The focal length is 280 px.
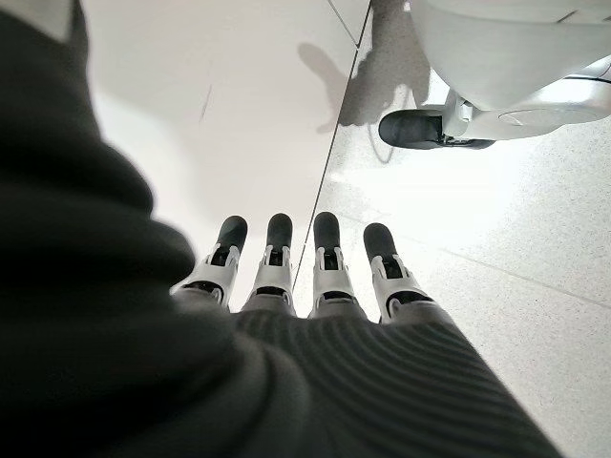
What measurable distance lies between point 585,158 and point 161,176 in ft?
1.940

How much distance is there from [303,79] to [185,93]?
0.582ft

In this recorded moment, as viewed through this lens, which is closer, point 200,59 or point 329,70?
point 200,59

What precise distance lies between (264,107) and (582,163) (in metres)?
0.499

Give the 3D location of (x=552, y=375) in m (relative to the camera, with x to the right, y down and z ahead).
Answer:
(0.486, 0.260, 0.497)

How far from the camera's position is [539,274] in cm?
47.6

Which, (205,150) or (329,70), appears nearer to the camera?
(205,150)

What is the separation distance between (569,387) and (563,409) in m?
0.050

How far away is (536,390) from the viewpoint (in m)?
0.513

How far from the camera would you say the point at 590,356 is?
46.7cm

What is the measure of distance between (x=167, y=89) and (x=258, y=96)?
0.101 meters

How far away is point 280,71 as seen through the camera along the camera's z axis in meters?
0.266

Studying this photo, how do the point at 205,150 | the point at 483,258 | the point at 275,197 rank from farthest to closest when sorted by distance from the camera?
the point at 483,258 → the point at 275,197 → the point at 205,150

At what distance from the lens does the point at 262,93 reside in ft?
0.828

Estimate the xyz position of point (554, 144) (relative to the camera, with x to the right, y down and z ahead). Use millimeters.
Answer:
(420, -132, 431)

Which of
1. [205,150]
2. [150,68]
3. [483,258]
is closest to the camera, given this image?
[150,68]

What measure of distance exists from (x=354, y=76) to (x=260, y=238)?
35.3 centimetres

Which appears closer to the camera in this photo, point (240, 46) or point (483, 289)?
point (240, 46)

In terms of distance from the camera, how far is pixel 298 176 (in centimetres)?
39.6

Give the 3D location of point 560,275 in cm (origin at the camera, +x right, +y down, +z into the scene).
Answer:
(46.3, 7.4, 46.4)

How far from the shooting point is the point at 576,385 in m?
0.484

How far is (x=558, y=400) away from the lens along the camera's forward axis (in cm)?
50.1

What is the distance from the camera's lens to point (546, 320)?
485mm
